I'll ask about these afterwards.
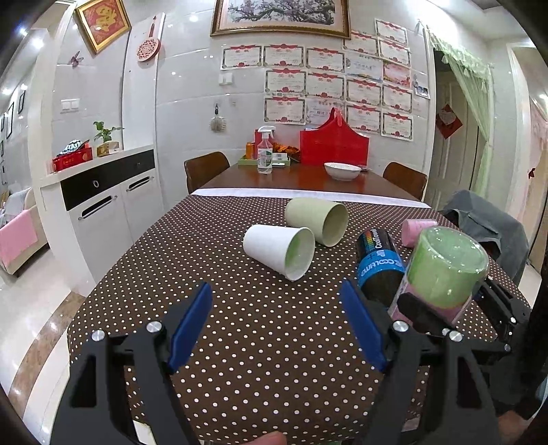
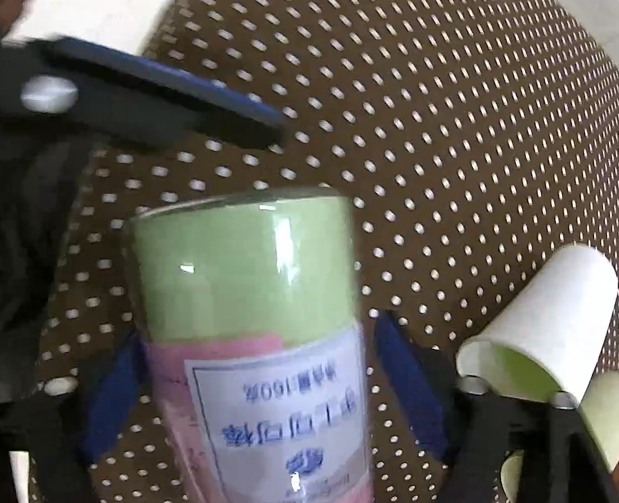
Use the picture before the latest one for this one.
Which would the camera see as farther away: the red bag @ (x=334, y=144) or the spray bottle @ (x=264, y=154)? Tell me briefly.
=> The red bag is farther.
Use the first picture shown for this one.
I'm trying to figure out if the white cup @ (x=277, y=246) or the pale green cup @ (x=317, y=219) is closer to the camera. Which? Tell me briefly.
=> The closer one is the white cup.
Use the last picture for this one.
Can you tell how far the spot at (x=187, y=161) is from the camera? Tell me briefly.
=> 5.1 inches.
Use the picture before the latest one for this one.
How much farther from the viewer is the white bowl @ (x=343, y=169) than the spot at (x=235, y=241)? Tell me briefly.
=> Around 17.2 inches deeper.
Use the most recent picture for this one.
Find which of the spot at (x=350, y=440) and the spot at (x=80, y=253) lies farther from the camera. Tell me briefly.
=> The spot at (x=80, y=253), by depth.
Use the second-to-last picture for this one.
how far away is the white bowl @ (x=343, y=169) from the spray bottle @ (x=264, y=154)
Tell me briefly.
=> My estimate is 13.5 inches.
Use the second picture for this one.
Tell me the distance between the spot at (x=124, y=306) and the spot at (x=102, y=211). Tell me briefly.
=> It comes to 1.6 inches.
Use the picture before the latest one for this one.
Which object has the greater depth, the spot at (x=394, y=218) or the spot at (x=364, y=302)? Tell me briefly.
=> It's the spot at (x=394, y=218).
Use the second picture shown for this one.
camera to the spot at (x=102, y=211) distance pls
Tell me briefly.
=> The spot at (x=102, y=211) sits about 4.7 inches away.
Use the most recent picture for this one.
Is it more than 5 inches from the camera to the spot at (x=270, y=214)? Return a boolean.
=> False
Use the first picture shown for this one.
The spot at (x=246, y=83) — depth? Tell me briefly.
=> Approximately 45.2 inches.
